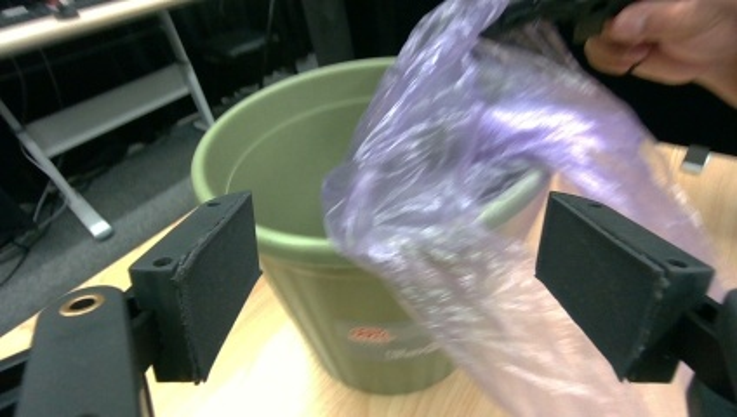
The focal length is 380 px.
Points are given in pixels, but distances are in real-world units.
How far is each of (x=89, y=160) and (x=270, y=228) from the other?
2.032 m

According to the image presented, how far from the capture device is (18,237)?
155.0cm

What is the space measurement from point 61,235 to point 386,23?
1.554 metres

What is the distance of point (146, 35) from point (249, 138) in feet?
6.715

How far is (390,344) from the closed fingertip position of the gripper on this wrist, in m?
0.141

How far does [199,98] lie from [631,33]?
6.816ft

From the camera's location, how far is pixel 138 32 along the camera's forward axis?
1.834m

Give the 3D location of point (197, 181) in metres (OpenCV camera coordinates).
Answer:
(-0.094, -0.015, 0.206)

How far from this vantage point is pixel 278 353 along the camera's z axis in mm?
340

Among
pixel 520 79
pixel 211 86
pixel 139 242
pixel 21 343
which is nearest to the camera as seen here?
pixel 520 79

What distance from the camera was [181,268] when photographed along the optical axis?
65 millimetres

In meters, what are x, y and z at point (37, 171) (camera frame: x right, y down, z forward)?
(-1.431, -0.163, 1.617)

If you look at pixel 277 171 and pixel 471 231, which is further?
pixel 277 171

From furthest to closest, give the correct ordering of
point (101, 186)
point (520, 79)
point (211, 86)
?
point (211, 86), point (101, 186), point (520, 79)

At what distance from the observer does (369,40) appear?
57.20 inches

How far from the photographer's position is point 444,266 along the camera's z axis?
0.154 metres

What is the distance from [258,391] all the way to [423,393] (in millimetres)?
137

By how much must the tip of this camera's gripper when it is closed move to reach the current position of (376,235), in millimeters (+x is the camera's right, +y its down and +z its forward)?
(-6, 4, 48)

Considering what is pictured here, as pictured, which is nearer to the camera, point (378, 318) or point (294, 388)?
point (378, 318)

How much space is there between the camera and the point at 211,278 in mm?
75

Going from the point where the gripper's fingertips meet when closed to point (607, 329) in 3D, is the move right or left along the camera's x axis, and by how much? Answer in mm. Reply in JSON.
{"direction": "right", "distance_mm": 39}

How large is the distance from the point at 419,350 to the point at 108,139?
85.59 inches

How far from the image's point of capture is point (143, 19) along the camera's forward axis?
6.003 ft

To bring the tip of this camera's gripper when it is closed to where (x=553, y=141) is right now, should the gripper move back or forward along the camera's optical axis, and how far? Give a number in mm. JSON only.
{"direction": "forward", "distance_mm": 80}

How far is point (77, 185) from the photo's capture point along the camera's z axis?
5.826 ft

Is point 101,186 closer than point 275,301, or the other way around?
point 275,301

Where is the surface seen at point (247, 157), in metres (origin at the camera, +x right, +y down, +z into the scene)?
(-0.090, -0.039, 0.282)
